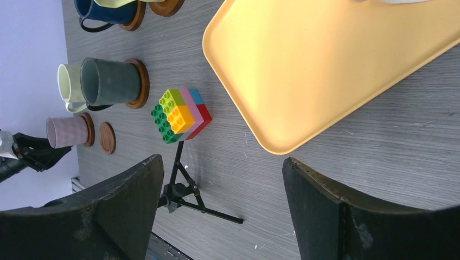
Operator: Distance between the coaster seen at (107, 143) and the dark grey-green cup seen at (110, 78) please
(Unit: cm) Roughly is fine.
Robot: About 26 cm
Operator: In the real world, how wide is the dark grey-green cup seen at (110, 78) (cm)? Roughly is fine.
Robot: About 8 cm
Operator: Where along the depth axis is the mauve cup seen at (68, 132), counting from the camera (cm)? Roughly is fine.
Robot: About 66 cm
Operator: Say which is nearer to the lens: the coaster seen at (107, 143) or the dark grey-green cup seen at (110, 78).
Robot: The dark grey-green cup
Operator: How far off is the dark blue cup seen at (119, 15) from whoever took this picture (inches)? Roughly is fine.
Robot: About 18 in
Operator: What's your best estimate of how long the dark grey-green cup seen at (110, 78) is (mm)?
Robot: About 117 mm
